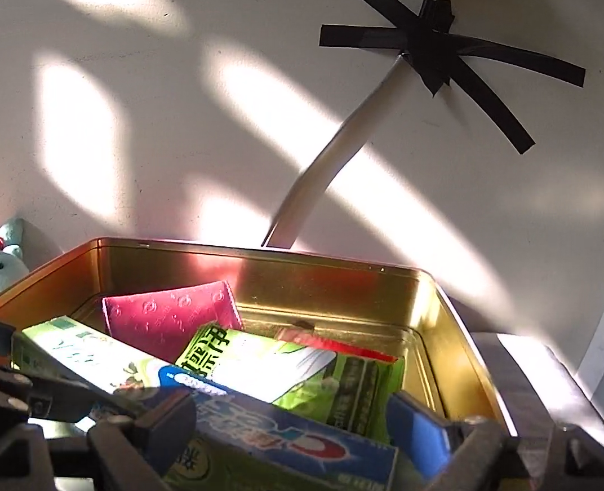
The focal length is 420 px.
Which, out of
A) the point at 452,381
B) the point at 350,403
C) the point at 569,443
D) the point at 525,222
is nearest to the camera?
the point at 569,443

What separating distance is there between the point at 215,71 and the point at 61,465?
1.008 ft

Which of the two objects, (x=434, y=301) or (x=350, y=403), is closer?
(x=350, y=403)

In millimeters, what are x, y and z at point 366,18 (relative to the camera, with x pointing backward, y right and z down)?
(-292, 50, -179)

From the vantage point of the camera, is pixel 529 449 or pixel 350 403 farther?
pixel 350 403

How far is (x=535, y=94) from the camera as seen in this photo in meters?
0.302

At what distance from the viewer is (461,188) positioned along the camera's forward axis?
33.5 centimetres

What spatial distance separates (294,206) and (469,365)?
0.190m

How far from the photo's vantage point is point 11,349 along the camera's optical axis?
0.183 metres

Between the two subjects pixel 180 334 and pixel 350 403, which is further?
pixel 180 334

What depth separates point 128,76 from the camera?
1.028 ft

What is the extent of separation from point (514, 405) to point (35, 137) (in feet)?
1.552

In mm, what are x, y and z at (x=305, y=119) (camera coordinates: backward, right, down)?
(-323, 3, -100)

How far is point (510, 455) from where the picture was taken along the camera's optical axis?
7.3 cm

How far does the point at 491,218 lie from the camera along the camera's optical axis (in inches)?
13.46

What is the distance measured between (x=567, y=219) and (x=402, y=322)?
0.616 feet

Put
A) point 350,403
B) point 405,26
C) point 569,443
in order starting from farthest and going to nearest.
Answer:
1. point 405,26
2. point 350,403
3. point 569,443

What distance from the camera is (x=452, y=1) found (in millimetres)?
281

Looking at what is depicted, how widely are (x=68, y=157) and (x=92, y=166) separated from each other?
0.090 feet

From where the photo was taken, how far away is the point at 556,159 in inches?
12.55

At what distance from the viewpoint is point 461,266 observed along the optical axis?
0.359m

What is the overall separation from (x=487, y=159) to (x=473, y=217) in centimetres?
5.2

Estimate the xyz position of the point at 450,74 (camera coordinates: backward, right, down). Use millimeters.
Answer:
(-299, 116, -139)
